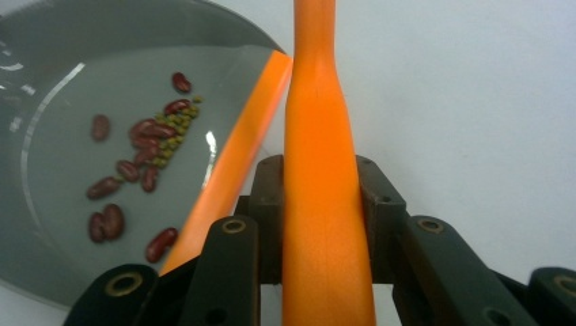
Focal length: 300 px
Estimate depth: the spot at (78, 268). Tell me briefly.
Depth: 137 mm.
Depth to the orange brush handle near (322, 190), please. Tell me briefly.
I'd estimate 85 mm.
Between the spot at (196, 190) and the spot at (416, 261), which is at greater depth? Tell me briefly.
I'd go with the spot at (196, 190).
Quick one: depth of the spot at (511, 257)? Tell me briefly.
It's roughly 141 mm from the lens.
